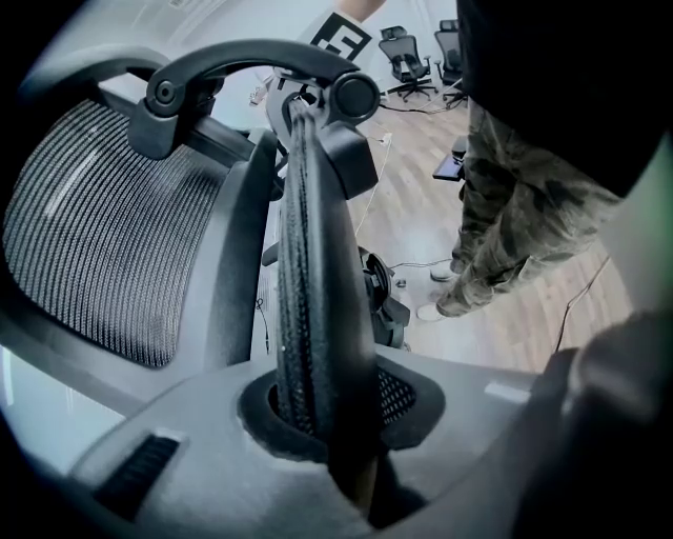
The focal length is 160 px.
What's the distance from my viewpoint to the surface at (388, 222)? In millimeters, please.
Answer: approximately 1164 mm
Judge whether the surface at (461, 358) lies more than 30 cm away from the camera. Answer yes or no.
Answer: yes
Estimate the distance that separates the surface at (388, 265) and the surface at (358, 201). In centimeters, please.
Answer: approximately 69 cm
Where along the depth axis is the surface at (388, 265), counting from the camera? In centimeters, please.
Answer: approximately 106 cm
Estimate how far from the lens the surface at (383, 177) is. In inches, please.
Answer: approximately 53 in
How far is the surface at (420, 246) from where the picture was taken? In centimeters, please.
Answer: approximately 99 cm
